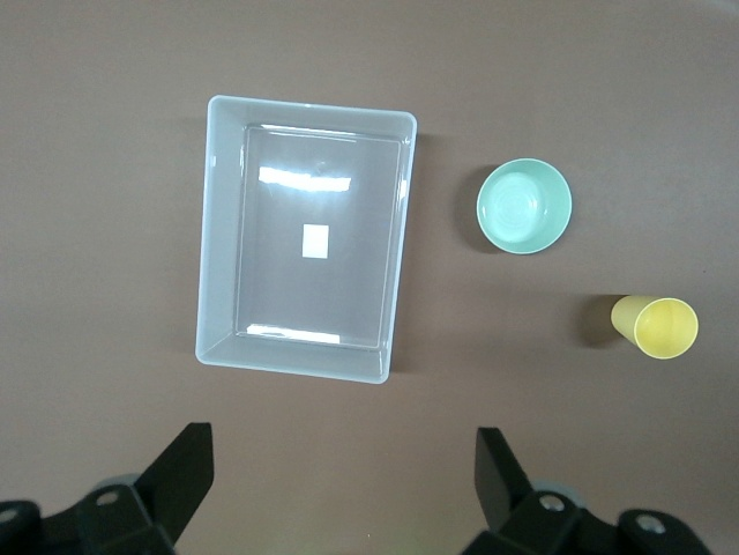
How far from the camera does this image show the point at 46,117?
0.62m

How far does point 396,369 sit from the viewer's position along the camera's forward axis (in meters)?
0.65

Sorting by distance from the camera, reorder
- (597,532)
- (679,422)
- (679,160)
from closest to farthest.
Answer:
1. (597,532)
2. (679,160)
3. (679,422)

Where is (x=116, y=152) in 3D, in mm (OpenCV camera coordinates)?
(-361, -183, 623)

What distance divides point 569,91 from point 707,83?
177mm

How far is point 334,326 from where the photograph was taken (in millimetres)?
645

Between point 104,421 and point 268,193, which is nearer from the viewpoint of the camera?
point 268,193

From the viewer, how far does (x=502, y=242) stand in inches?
24.16

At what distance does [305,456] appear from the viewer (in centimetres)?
67.4

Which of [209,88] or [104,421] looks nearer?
[209,88]

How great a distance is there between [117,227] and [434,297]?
0.47m

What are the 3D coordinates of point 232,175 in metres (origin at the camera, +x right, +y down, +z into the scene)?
(-0.187, -0.143, 0.595)

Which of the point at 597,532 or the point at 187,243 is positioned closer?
the point at 597,532

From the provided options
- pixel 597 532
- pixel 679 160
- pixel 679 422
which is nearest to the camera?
pixel 597 532

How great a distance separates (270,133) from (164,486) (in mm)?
565

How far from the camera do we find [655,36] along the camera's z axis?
57.7cm

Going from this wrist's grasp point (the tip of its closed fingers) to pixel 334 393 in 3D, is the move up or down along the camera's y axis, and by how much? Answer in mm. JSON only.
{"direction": "down", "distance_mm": 101}

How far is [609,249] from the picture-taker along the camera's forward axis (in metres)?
0.62

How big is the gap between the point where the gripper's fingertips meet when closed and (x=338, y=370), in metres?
0.41

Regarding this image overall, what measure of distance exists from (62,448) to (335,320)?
0.47 metres

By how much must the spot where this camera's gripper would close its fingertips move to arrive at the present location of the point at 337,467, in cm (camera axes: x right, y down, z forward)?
(-4.3, 21.7, 51.0)

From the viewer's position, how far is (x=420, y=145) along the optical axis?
607 millimetres

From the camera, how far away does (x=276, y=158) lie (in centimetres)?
61.7

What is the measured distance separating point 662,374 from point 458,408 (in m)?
0.29

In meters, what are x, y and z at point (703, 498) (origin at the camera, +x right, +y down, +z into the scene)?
(0.491, 0.321, 0.660)

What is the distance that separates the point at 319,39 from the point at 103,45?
29.6 cm

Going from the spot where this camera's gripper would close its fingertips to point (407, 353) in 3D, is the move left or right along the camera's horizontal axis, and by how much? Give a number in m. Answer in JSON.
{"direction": "right", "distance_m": 0.059}
